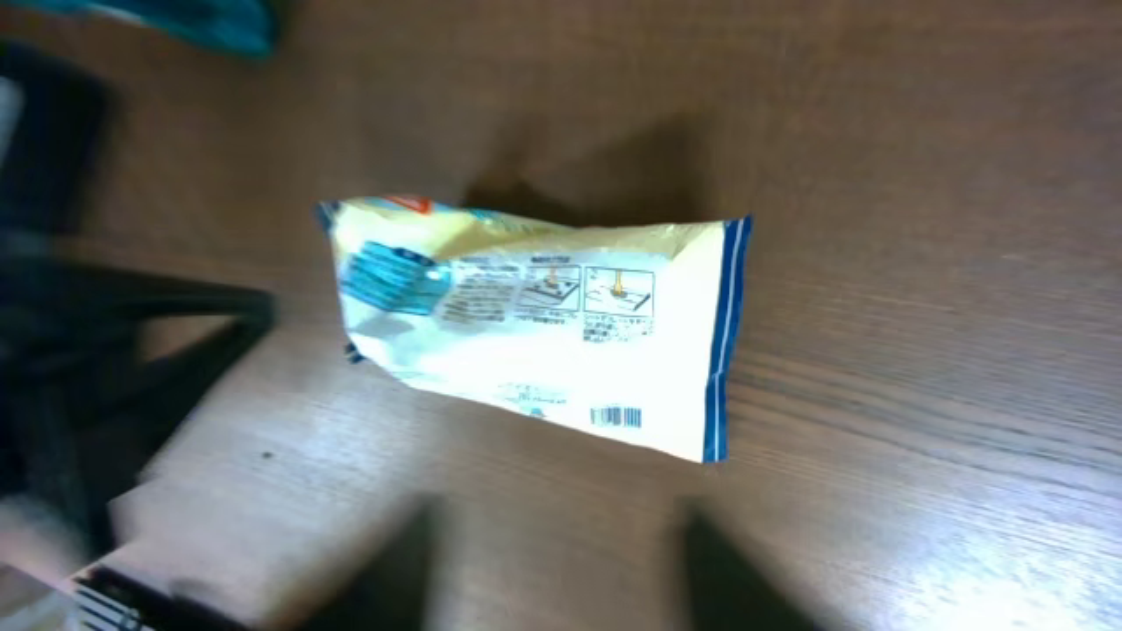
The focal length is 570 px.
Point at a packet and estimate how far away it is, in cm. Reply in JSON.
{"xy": [563, 323], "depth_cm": 24.8}
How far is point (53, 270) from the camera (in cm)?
17.6
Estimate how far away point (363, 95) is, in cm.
32.8
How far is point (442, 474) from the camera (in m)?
0.373
